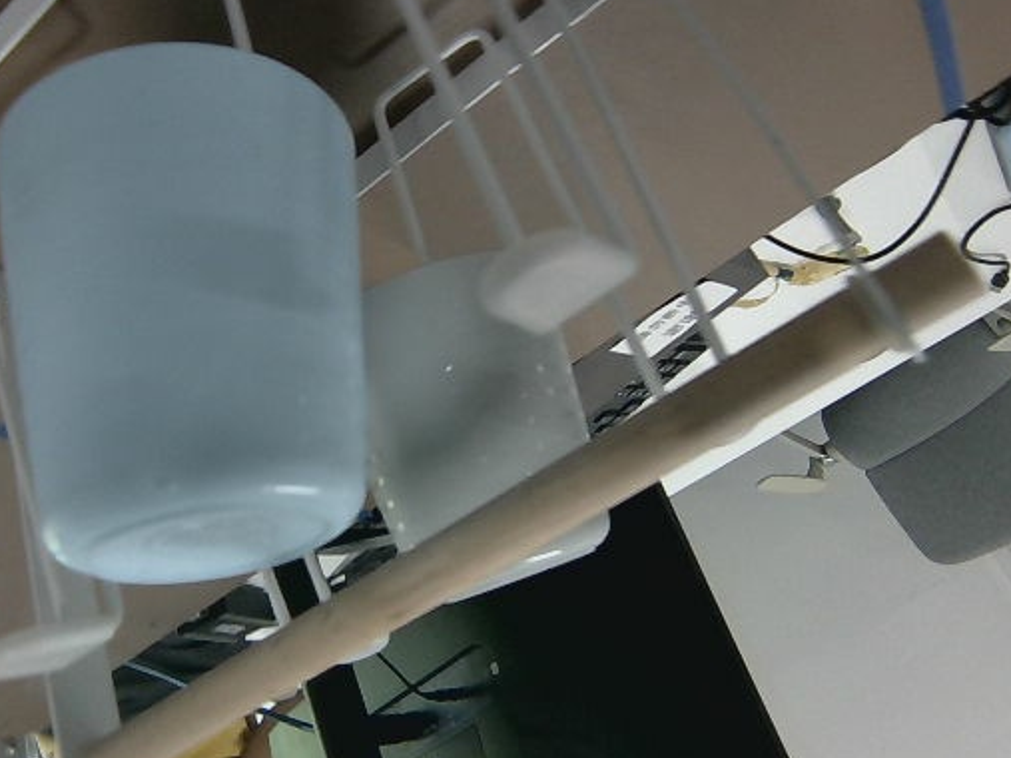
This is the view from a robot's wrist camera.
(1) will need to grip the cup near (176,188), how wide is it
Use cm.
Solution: ~6.4 cm
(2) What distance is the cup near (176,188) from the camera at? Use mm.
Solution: ~162 mm
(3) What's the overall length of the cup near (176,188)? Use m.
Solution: ~0.107 m
